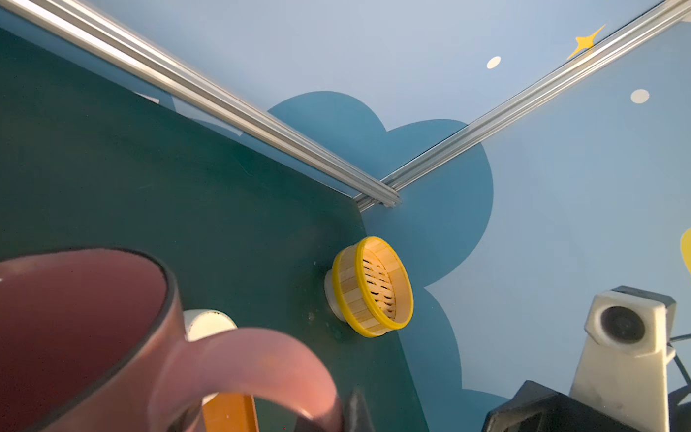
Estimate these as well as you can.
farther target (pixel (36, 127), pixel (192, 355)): Pixel (36, 127).
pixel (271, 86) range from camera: 52.2cm.
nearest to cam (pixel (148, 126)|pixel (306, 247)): Pixel (148, 126).
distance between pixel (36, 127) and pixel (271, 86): 30.6cm.
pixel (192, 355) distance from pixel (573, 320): 72.8cm.
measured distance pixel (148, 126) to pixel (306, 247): 30.5cm.
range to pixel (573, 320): 63.1cm.
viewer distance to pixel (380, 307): 60.3cm.
